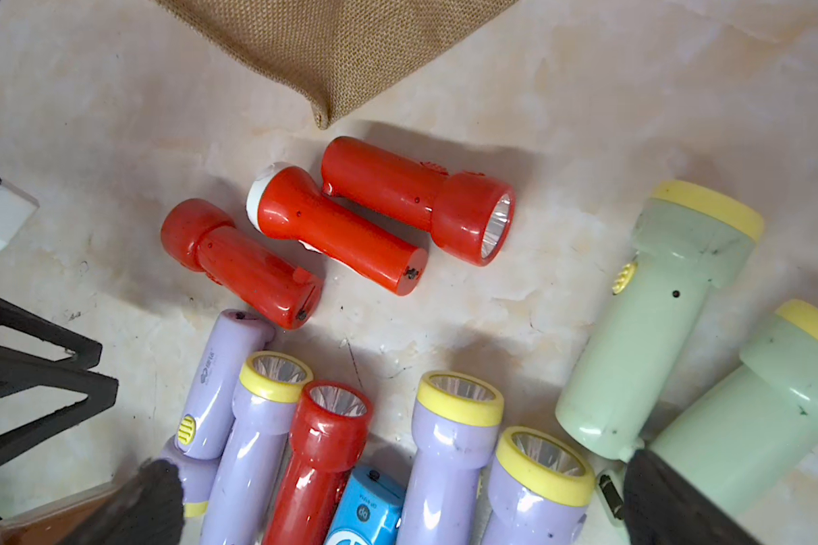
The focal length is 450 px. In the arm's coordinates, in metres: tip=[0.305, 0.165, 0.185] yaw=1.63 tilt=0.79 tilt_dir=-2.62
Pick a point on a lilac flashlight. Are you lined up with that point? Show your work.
Lilac flashlight: pixel (461, 404)
Where the gripper would land if lowered vertically: (533, 392)
Gap right in the image ≈ -0.029 m
Gap up in the image ≈ -0.002 m
Image right, in the arm's axes = (cos(yaw), sin(yaw)) = (cos(1.63), sin(1.63)) = (-0.059, 0.998)
Image up, in the arm's axes = (-sin(yaw), cos(yaw)) = (-0.998, -0.059)
Move = gap right * image right + gap up * image up = -0.029 * (-0.059, 0.998) + (-0.002) * (-0.998, -0.059) = (0.004, -0.029) m
Target = tip + move = (0.305, 0.165) + (0.004, -0.029) = (0.309, 0.136) m
Distance to move = sqrt(0.004^2 + (-0.029)^2) = 0.029 m
Lined up (within 0.02 m)? 0.029 >= 0.02, so no
